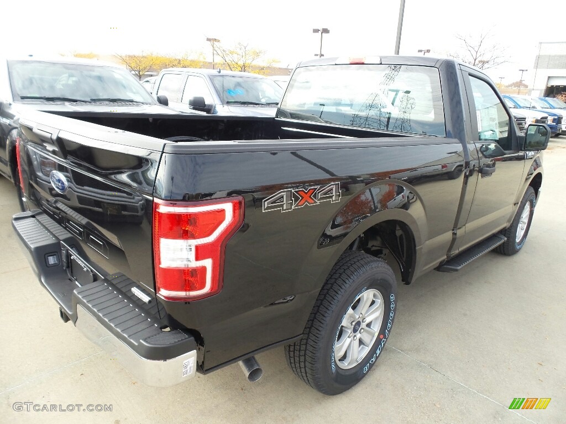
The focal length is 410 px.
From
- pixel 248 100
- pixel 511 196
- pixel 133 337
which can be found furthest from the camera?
pixel 248 100

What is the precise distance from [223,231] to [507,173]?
119 inches

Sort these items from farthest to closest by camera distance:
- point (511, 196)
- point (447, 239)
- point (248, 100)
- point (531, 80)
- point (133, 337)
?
point (531, 80) → point (248, 100) → point (511, 196) → point (447, 239) → point (133, 337)

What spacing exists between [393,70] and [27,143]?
253 centimetres

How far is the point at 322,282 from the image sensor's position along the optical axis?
2.01 m

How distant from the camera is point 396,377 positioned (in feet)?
8.54

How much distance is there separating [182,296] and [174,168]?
48 centimetres

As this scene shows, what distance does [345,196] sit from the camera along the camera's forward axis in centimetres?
197

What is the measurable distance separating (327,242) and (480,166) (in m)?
1.75

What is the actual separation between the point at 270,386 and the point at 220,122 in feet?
7.25

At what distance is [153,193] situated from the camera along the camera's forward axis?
148 cm

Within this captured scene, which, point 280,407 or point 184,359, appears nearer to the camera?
point 184,359

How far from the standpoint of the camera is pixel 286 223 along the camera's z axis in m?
1.71

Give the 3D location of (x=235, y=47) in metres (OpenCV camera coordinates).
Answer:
(-4.36, -15.04, 37.56)

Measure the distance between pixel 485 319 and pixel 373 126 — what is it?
5.96ft

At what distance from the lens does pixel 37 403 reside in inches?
87.0

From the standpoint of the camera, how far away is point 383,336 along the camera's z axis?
8.55 ft

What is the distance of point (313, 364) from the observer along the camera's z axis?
212 centimetres

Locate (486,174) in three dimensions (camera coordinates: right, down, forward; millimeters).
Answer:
(1577, -289, 3189)

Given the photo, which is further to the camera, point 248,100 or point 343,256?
point 248,100

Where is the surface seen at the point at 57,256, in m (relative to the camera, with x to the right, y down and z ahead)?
(-1.26, 0.25, 2.31)

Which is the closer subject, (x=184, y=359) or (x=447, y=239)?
(x=184, y=359)

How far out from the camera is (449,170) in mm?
2738
